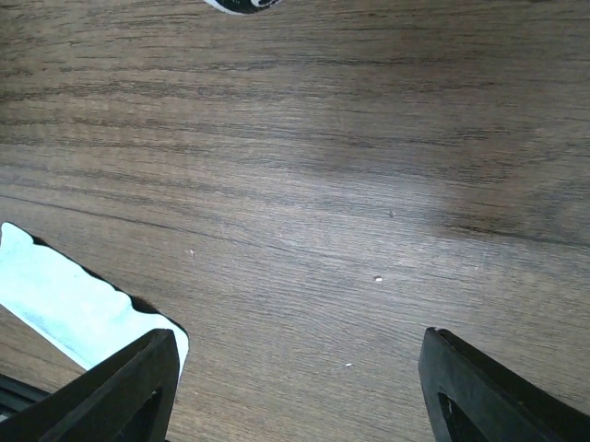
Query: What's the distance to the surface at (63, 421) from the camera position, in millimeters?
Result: approx. 54mm
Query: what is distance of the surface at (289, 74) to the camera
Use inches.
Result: approx. 4.6in
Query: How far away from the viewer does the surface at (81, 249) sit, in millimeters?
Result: approx. 195mm
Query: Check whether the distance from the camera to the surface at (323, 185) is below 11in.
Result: yes
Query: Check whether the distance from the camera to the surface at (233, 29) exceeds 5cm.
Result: yes
